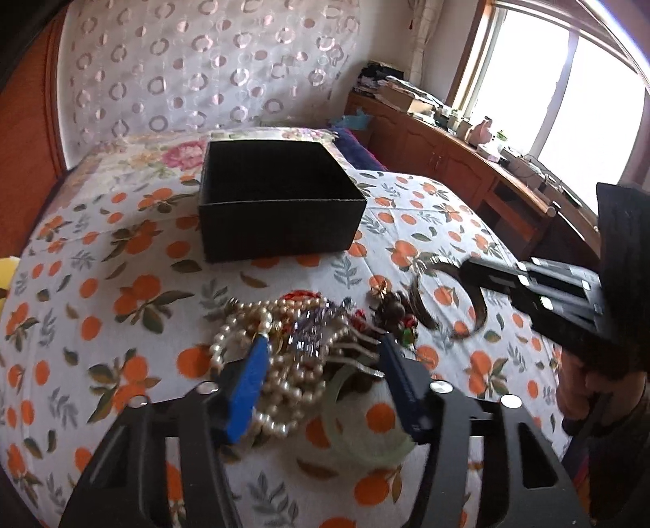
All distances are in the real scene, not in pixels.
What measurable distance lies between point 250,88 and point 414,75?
1.33 meters

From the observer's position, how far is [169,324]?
0.14m

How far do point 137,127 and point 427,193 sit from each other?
2071mm

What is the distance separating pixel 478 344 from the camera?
0.628ft

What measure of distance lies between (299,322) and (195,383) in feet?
0.25

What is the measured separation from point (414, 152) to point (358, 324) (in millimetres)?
1624

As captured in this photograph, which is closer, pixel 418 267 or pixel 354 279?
pixel 354 279

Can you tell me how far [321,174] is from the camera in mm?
257

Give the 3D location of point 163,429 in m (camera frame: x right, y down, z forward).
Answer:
(-0.052, 0.050, 0.057)

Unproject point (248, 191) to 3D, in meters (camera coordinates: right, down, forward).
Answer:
(-0.086, -0.096, 0.261)

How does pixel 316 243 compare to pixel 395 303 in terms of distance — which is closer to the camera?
pixel 395 303

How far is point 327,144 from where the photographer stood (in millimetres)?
1158

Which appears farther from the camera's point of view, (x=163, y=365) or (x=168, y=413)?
(x=163, y=365)

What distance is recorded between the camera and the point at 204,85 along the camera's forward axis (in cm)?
128.4

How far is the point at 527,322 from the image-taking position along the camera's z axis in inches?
8.98

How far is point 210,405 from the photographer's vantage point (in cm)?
6.5

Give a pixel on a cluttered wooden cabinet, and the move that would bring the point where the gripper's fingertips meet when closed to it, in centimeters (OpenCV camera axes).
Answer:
(467, 154), offset (79.1, -70.5, 96.6)

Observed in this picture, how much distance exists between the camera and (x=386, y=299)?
6.78 inches

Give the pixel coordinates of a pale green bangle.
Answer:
(366, 439)
